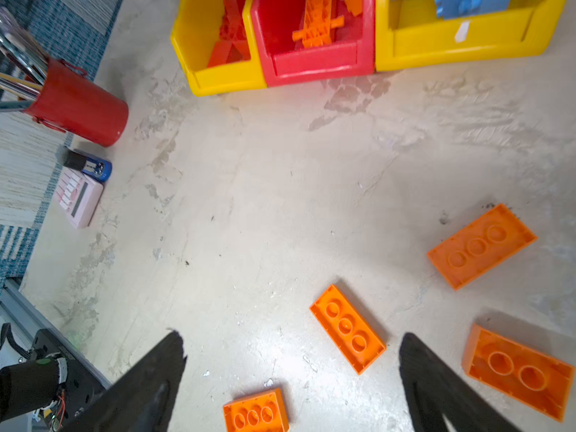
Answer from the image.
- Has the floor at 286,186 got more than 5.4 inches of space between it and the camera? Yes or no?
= Yes
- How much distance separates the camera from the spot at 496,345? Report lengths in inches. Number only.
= 6.5
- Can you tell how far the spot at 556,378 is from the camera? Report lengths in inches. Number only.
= 6.0
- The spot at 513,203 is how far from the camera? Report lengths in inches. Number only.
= 7.5
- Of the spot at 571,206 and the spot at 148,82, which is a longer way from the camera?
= spot at 148,82
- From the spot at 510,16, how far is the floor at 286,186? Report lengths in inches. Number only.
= 8.8
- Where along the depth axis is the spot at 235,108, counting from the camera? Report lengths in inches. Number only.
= 13.5
